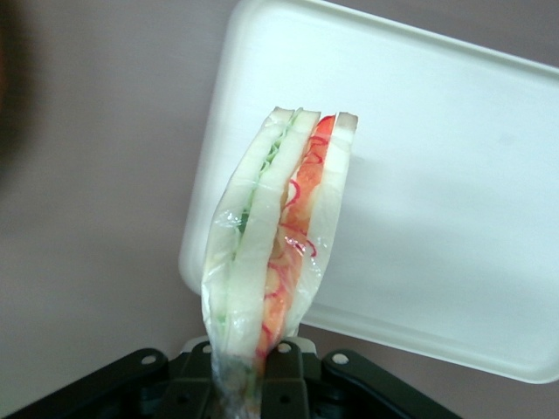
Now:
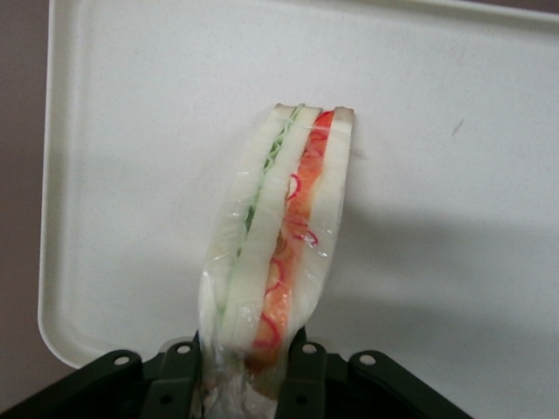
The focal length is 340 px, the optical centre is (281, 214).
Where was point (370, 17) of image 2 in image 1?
[464, 62]
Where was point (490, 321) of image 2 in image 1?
[512, 273]
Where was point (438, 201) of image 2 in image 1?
[490, 190]
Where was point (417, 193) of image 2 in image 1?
[477, 184]
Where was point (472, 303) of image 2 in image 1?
[502, 260]
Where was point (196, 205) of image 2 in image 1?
hidden
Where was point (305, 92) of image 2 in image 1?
[412, 108]
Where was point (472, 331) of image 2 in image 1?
[500, 279]
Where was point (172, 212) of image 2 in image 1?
hidden
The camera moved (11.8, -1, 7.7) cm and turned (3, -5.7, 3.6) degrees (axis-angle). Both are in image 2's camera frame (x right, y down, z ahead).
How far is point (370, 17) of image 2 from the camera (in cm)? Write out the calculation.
Match in image 1: (464, 62)
Lens distortion: small
Corrected for the turn = (464, 62) rotated by (-3, 5.7, -3.6) degrees = (495, 62)
Disparity in x = 495 − 370 = 125 px
Pixels from centre = 495 − 281 = 214 px
Depth = (focal length × move right − pixels from centre × move ahead) / disparity = (340 × 11.8 − 214 × 7.7) / 125 = (4012 − 1647.8) / 125 = 2364.2 / 125 = 18.9 cm
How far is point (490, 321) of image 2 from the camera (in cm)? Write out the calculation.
Match in image 1: (512, 273)
Lens distortion: small
Corrected for the turn = (512, 273) rotated by (-3, 5.7, -3.6) degrees = (572, 280)
Disparity in x = 572 − 490 = 82 px
Pixels from centre = 572 − 281 = 291 px
Depth = (focal length × move right − pixels from centre × move ahead) / disparity = (340 × 11.8 − 291 × 7.7) / 82 = (4012 − 2240.7) / 82 = 1771.3 / 82 = 21.6 cm
